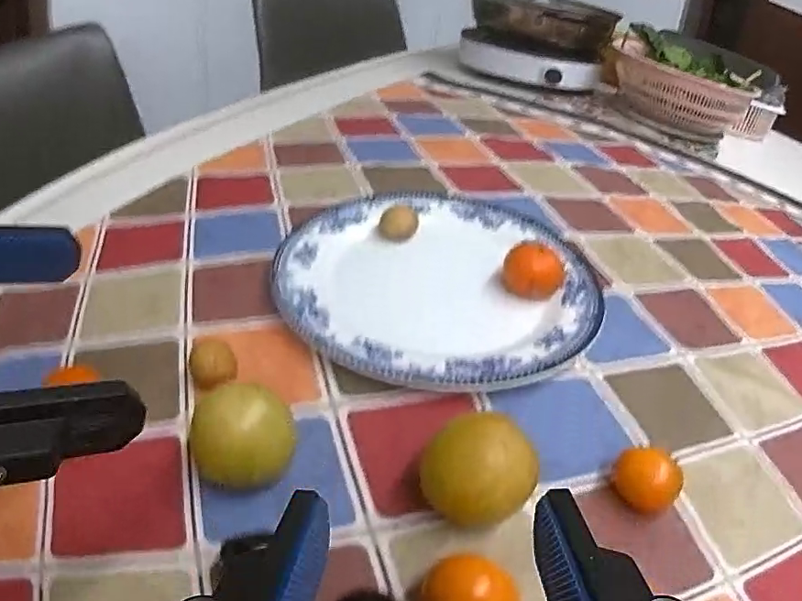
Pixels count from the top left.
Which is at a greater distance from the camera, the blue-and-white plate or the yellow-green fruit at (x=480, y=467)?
The blue-and-white plate.

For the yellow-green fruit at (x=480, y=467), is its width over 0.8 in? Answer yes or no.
Yes.

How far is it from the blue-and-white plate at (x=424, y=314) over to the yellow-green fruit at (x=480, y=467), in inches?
5.8 in.

